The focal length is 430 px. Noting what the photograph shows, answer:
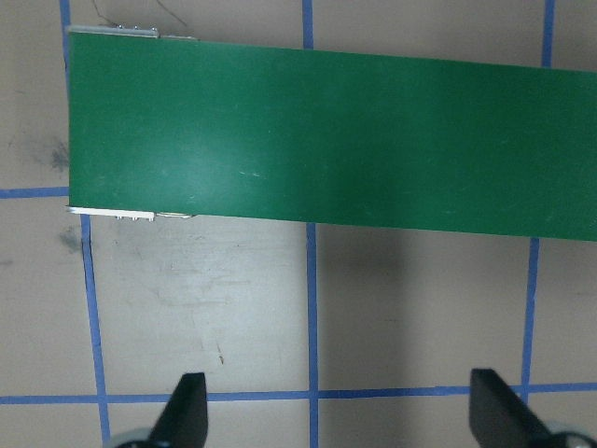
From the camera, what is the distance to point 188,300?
18.72 inches

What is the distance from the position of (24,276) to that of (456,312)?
476mm

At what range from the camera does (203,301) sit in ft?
1.56

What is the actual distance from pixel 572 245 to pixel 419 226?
0.654 feet

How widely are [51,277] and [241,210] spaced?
0.24 m

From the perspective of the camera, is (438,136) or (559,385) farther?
(559,385)

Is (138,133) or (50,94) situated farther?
(50,94)

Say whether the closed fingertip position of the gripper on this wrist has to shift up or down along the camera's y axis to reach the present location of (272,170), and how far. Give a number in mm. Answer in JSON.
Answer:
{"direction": "up", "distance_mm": 106}

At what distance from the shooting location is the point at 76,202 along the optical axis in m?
0.39

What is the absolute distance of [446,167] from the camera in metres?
0.39

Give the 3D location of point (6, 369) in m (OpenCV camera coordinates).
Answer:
(-0.336, 0.165, 0.486)

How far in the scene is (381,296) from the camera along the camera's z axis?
47.6 centimetres

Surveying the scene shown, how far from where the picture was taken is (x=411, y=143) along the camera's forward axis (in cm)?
38.9

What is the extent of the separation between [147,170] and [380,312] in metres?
0.28

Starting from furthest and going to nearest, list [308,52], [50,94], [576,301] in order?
[576,301] > [50,94] > [308,52]

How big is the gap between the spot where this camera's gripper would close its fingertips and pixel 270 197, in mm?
248

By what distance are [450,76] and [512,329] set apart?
0.943 ft

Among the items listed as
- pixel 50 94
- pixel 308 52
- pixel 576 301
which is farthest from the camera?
pixel 576 301

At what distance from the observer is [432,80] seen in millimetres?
382

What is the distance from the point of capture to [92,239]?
46.5 centimetres

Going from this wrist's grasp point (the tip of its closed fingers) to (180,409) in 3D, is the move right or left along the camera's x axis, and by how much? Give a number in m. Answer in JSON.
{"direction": "left", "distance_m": 0.046}

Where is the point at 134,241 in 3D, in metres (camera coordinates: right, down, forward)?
(-0.181, 0.019, 0.465)

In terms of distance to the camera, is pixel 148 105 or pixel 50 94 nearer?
pixel 148 105

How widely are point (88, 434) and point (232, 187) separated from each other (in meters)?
0.35

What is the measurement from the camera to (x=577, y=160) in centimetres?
39.2

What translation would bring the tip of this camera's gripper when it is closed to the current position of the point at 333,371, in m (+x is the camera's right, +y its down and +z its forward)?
(0.023, 0.109, 0.328)

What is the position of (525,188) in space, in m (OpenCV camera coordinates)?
(0.205, -0.032, 0.395)
